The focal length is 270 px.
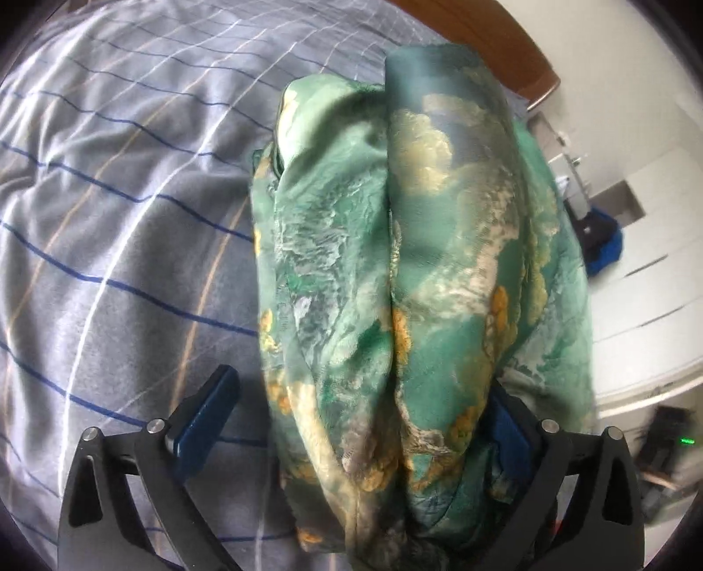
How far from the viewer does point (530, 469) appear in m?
0.050

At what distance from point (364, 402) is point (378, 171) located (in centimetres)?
7.3

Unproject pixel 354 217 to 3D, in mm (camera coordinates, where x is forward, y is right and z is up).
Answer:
(83, 2, 23)

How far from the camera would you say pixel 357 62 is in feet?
0.894

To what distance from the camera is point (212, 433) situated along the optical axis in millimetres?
75

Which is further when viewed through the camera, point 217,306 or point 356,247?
point 217,306

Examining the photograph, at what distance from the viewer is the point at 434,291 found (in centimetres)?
6.9

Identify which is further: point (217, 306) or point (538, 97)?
point (538, 97)

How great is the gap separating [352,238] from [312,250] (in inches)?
0.51

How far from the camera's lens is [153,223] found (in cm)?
9.2

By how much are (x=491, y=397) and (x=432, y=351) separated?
4.1 cm

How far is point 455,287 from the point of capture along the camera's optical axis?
0.067m

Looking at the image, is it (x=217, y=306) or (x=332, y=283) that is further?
(x=217, y=306)

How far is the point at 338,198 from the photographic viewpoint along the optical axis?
0.279 ft

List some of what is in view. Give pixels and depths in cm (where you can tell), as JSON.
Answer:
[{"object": "brown wooden headboard", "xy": [483, 39]}, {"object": "green garment", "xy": [395, 263], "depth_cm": 7.8}, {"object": "bed", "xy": [110, 211]}]

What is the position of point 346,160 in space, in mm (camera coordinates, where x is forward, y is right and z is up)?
(88, -1, 46)

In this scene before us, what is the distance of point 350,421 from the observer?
2.77 inches

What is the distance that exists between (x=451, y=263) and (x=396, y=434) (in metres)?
0.053
